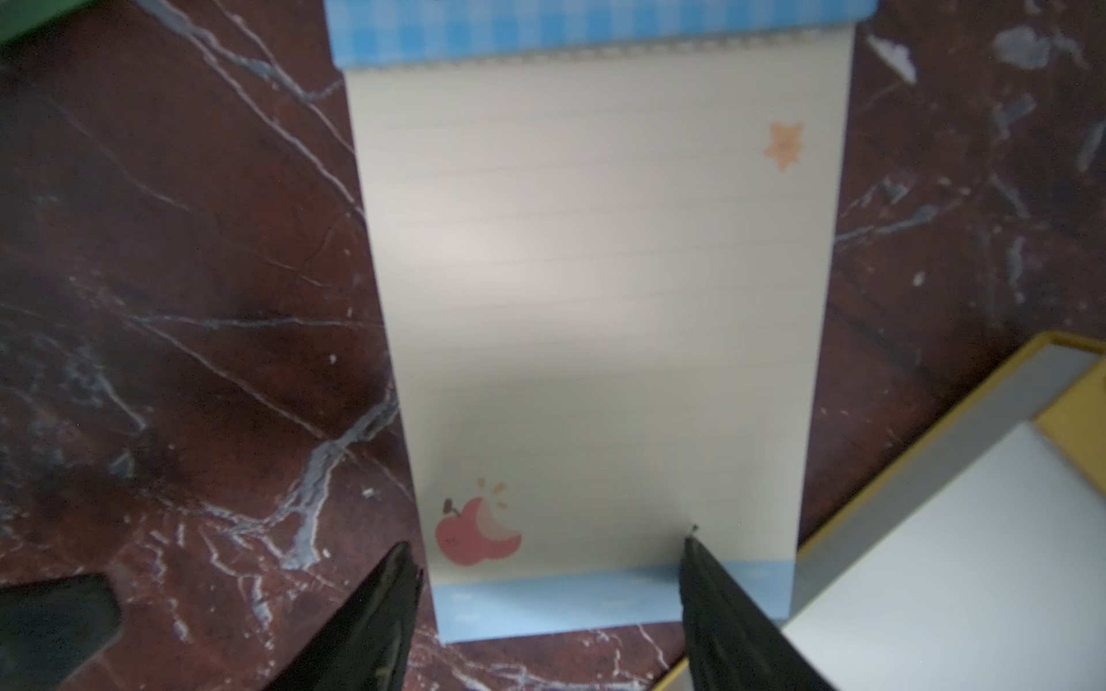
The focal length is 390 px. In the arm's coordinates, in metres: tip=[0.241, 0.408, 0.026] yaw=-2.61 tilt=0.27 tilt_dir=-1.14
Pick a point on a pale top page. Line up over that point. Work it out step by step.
Pale top page: at (601, 243)
Where the gripper would land: (544, 521)
Gap right in the image ≈ 0.011 m
Gap up in the image ≈ 0.070 m
Image right, in the arm's axes = (cos(yaw), sin(yaw)) = (cos(-2.61), sin(-2.61)) = (-0.862, -0.507)
Image up, in the arm's axes = (-sin(yaw), cos(yaw)) = (0.507, -0.862)
Move = gap right * image right + gap up * image up = 0.011 * (-0.862, -0.507) + 0.070 * (0.507, -0.862) = (0.026, -0.066) m
Goal = tip + move = (0.241, 0.408) + (0.026, -0.066) = (0.267, 0.342) m
Distance to move = sqrt(0.026^2 + (-0.066)^2) = 0.071 m
Lined up before the move (within 0.02 m)? 0.071 >= 0.02, so no
